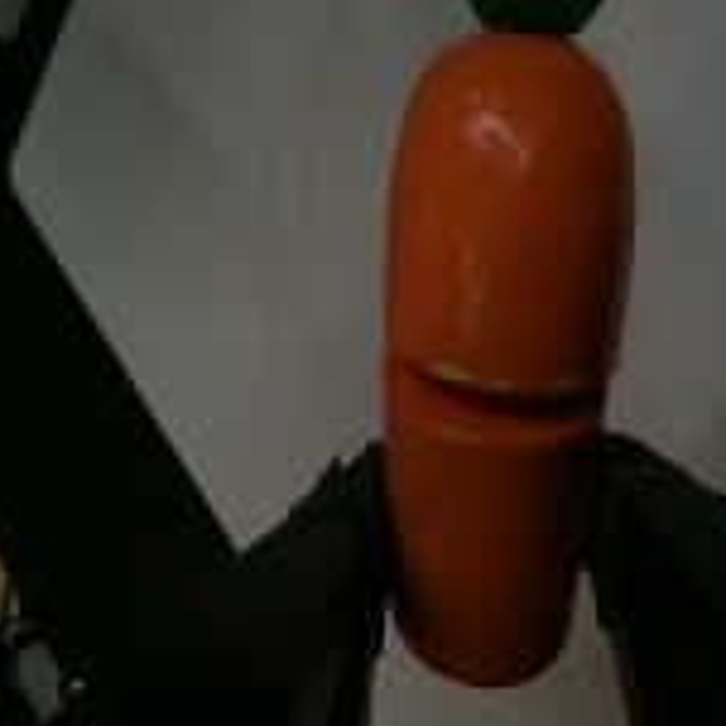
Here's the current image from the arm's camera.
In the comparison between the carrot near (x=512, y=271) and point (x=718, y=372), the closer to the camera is the carrot near (x=512, y=271).
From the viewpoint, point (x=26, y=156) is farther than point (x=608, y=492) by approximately 22.4 cm.
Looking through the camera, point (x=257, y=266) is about 27.5 cm away.
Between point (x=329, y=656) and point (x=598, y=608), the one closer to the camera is point (x=329, y=656).
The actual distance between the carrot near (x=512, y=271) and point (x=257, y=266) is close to 19.7 cm.
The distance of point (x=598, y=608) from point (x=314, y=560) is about 5.4 cm.
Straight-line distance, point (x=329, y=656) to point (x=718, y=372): 14.8 cm.
